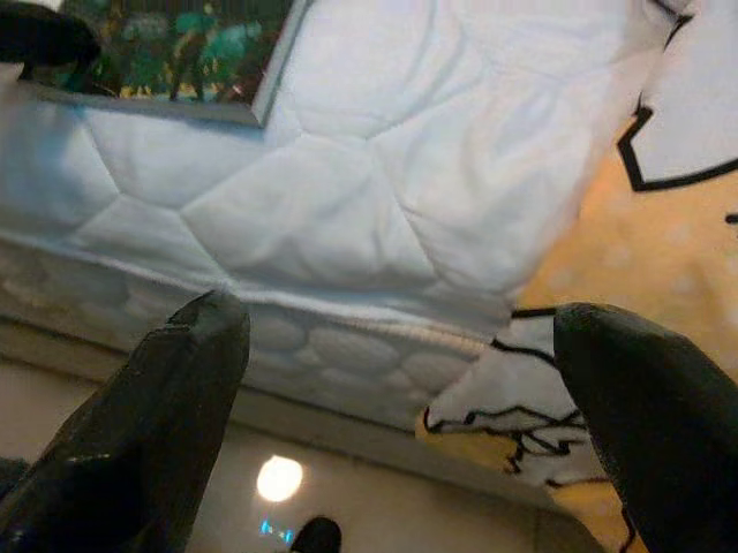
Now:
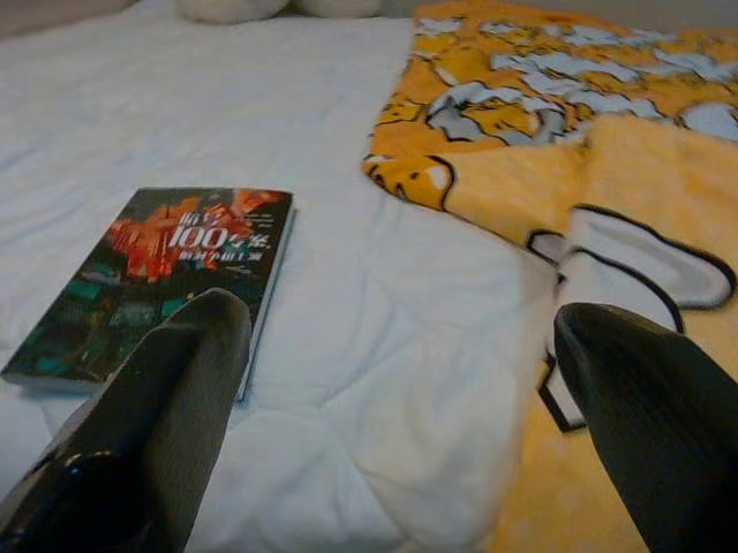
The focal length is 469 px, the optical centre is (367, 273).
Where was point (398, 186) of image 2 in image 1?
out of view
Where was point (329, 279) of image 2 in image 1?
[391, 3]
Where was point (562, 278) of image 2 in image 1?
[685, 19]
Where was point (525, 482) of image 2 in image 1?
[577, 236]
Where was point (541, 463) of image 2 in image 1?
[600, 220]
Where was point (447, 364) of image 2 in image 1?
[516, 111]
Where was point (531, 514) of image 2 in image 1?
[575, 268]
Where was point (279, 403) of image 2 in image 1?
[324, 130]
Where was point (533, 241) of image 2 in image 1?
out of view
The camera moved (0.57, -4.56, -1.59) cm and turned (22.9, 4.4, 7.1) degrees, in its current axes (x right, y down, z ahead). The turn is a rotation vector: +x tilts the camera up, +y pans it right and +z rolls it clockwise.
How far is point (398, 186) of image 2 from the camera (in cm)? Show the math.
Same point in image 1: out of view, so can't triangulate
Estimated depth ≈ 43.9 cm
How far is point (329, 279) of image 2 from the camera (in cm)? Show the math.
Same point in image 1: (391, 3)
Lens distortion: small
Without the rotation = (391, 3) rotated by (-22.9, -4.4, -7.1) degrees = (335, 216)
Parallax in y = 216 − 279 = -63 px
Pixels from centre = 216 − 273 = -57 px
Depth = (focal length × move down − pixels from centre × move ahead) / parallax = (469 × (-4.56) − (-57) × (-1.59)) / (-63) = (-2138.64 − 90.63) / (-63) = -2229.27 / (-63) = 35.4 cm
